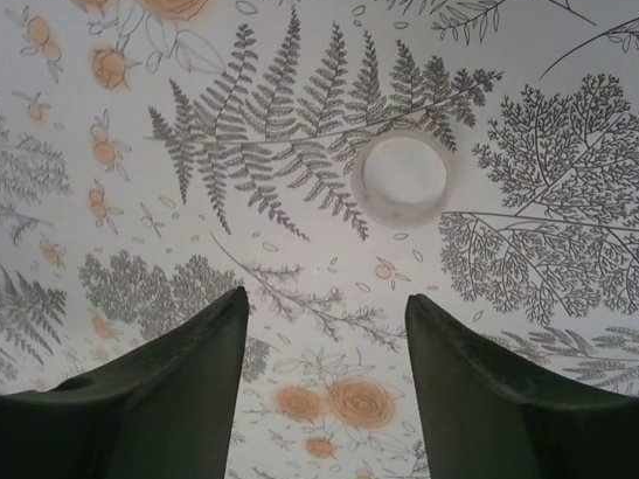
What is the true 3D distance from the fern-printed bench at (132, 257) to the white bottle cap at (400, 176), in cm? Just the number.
16.6

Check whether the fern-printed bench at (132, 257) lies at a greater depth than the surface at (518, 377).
Yes

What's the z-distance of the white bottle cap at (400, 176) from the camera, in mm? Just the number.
197

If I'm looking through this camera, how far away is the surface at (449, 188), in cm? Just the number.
19.2

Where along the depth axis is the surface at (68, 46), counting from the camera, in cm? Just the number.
21.9

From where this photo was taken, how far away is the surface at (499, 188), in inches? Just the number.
7.3

